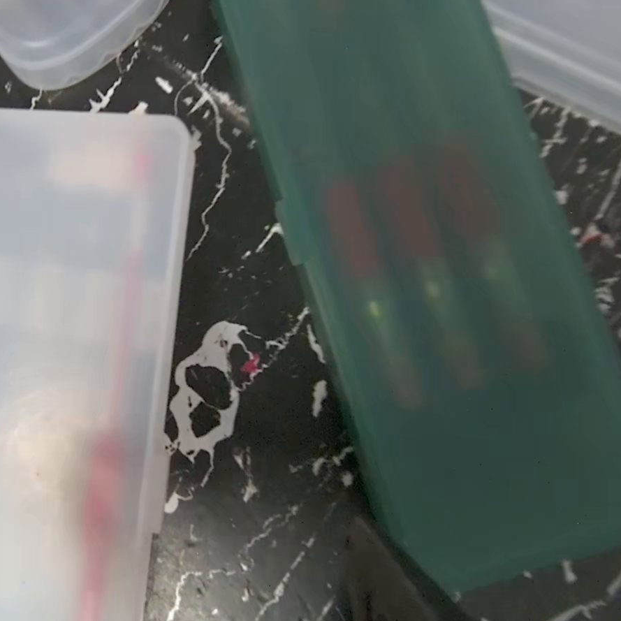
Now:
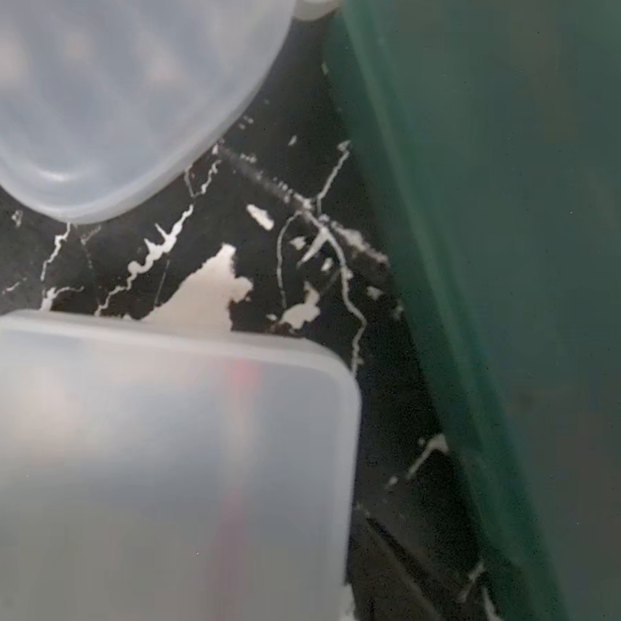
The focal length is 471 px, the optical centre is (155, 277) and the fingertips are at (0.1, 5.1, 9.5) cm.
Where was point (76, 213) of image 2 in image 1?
[42, 68]
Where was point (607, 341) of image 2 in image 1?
[356, 133]
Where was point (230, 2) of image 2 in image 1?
out of view
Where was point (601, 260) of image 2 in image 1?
[353, 85]
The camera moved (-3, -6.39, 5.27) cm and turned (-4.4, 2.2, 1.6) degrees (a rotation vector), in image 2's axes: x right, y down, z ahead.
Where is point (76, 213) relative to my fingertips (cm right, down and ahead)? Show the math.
Match in image 1: (42, 68)
Lens distortion: small, but non-square pixels can throw off triangulation
Depth by eye ≈ 10.4 cm
Right of the camera = (x - centre x) * depth / focal length = (76 - 155) * 10.4 / 471 = -1.7 cm
Down from the camera = (y - centre y) * depth / focal length = (213 - 277) * 10.4 / 471 = -1.4 cm
Offset = (right, down, depth) - fingertips = (-1.7, -1.4, 10.4) - (0.1, 5.1, 9.5) = (-1.8, -6.5, 0.9) cm
Between the fingers? no
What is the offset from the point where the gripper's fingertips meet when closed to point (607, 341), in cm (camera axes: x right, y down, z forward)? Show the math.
Match in image 1: (356, 133)
Lens distortion: small
Without the rotation = (356, 133) rotated by (4.4, -2.2, -1.6) degrees = (335, 90)
Disparity in x = 335 - 607 = -272 px
Pixels from centre = 335 - 155 = 180 px
Depth = (focal length * move right - pixels from centre * move ahead) / disparity = (471 * (-3) - 180 * 5.27) / (-272) = (-1413 - 948.6) / (-272) = -2361.6 / (-272) = 8.7 cm
Right of the camera = (x - centre x) * depth / focal length = (607 - 155) * 8.7 / 471 = 8.3 cm
Down from the camera = (y - centre y) * depth / focal length = (341 - 277) * 8.7 / 471 = 1.2 cm
Offset = (right, down, depth) - fingertips = (8.3, 1.2, 8.7) - (0.1, 5.1, 9.5) = (8.2, -3.9, -0.8) cm
Between the fingers? no
